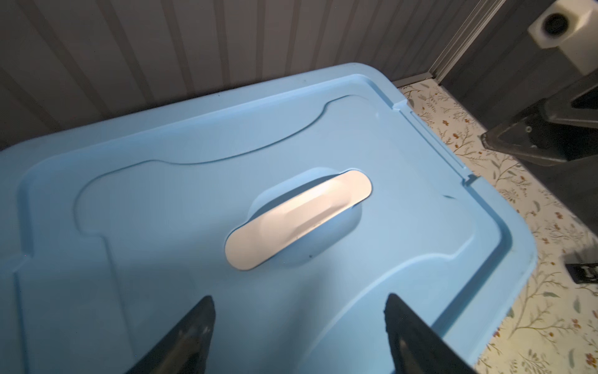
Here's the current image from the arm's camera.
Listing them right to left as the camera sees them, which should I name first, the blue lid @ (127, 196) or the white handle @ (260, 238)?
the white handle
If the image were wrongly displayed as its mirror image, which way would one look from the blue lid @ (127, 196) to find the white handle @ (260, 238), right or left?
left
